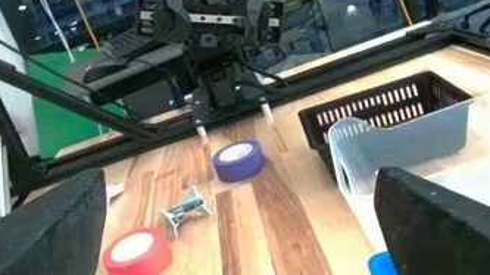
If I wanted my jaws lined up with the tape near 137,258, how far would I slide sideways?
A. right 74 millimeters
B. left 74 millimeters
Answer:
B. left 74 millimeters
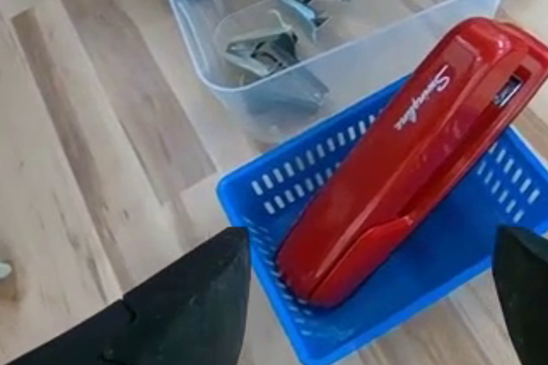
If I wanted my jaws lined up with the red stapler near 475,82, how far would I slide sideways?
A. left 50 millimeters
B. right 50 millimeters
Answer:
B. right 50 millimeters
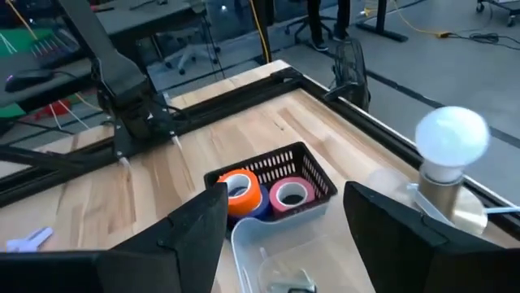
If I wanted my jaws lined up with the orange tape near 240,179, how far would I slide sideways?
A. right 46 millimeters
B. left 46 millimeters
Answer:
B. left 46 millimeters
